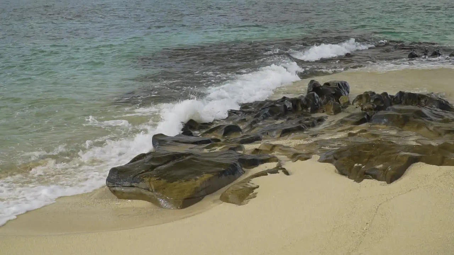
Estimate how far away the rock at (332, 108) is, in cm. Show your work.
Edges: (322, 107), (341, 107)
Actual size ≈ 36.3 cm
Size in the image = 341 - 322 = 19 px
Focal length ≈ 440 px
Distance = focal length * actual size / size in the image = 440 * 36.3 / 19 = 840.6 cm
